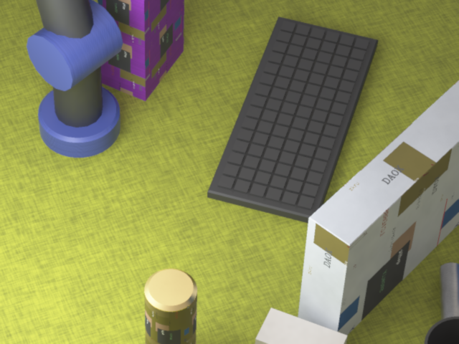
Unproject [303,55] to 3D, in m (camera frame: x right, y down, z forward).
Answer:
(0.092, -0.144, 1.998)

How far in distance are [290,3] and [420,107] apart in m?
0.234

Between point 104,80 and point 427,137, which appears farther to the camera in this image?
point 104,80

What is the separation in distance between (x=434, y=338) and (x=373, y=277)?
9.4cm

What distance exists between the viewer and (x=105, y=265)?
71.04 inches

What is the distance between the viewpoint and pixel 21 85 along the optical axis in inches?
77.74

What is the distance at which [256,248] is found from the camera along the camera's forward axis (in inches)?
71.90

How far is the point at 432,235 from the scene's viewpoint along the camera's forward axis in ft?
5.911

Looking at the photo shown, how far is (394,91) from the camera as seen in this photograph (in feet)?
6.520

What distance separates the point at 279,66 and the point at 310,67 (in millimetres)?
39

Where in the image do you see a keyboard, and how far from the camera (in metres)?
(294,120), 1.929 metres

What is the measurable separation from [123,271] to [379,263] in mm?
291

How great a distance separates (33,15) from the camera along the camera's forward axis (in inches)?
80.80

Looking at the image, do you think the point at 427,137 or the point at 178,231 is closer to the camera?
the point at 427,137

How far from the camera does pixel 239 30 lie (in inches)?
80.56

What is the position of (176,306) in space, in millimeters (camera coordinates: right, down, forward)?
(-53, 134, 1610)

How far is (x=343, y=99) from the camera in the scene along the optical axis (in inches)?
76.87

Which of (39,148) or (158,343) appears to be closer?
(158,343)
